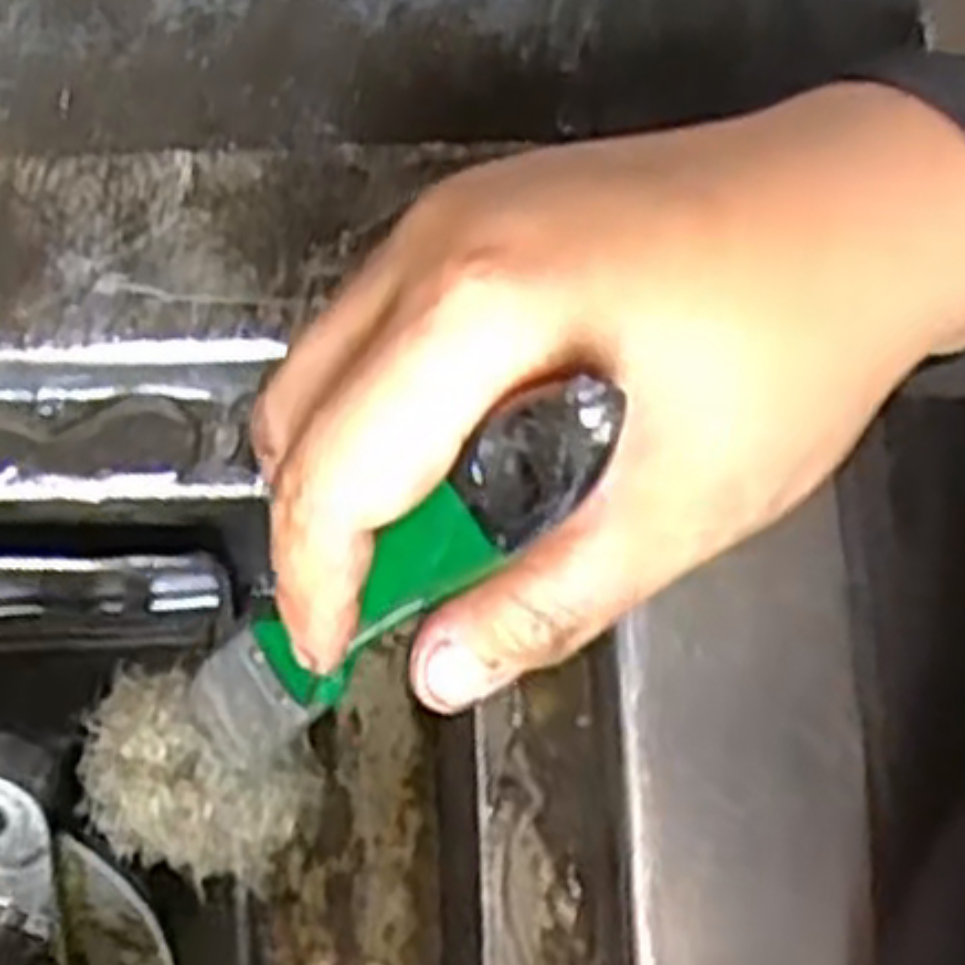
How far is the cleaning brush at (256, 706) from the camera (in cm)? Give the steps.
Edge pixels: (581, 370), (163, 864)
Real size across the view: about 11.7 cm
Size in the image = sqrt((581 - 163)^2 + (864 - 370)^2) = 647 px
Focal length: about 1580 px
Distance from the camera = focal length * real size / size in the image = 1580 * 11.7 / 647 = 28.6 cm
